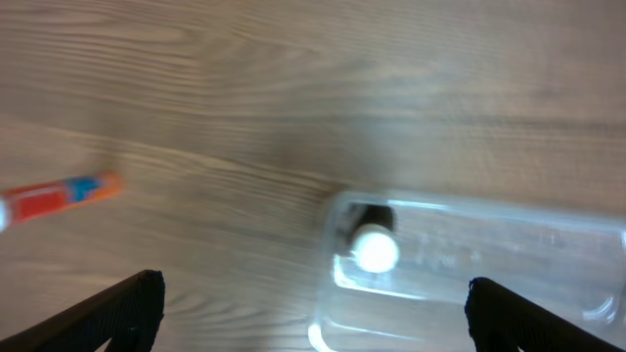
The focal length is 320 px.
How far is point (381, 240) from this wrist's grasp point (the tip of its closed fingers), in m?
0.129

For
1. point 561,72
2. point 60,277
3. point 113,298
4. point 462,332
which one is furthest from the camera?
point 60,277

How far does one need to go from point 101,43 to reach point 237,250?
26.1 cm

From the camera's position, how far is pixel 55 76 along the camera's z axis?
1.107 feet

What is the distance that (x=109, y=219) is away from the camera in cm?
35.5

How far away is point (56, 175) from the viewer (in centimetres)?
35.3

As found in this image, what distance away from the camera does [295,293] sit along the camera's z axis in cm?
35.0

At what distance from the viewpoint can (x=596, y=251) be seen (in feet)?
1.043

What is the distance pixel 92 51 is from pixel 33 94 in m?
0.084

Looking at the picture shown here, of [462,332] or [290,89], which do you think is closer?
[290,89]

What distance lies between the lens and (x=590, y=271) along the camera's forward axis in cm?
32.1

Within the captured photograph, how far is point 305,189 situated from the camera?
33.2cm

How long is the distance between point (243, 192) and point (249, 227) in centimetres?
3.9

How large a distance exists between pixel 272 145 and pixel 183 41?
13.9 centimetres

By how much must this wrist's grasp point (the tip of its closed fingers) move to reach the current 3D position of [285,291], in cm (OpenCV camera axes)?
(-3.2, 9.3, 25.5)

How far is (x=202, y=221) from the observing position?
346 millimetres

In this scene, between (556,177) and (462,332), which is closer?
(556,177)

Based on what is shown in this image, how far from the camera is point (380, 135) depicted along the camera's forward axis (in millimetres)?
319

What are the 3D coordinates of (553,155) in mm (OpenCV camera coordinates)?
(234, -21, 308)

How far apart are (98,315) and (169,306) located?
1.120 ft

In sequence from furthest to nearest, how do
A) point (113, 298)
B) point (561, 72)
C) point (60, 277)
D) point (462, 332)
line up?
point (60, 277), point (462, 332), point (561, 72), point (113, 298)

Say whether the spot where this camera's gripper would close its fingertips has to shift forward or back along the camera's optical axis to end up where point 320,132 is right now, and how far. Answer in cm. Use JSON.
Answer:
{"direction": "forward", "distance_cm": 22.8}

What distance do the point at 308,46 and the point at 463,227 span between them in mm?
241

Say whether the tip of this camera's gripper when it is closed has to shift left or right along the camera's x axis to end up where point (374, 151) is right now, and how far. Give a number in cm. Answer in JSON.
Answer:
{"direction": "right", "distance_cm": 6.1}

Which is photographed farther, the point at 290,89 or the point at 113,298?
the point at 290,89

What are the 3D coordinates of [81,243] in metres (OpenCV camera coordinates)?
(-0.268, 0.077, 0.362)

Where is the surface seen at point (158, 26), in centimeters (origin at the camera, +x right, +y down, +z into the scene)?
(-15.9, -15.3, 32.2)
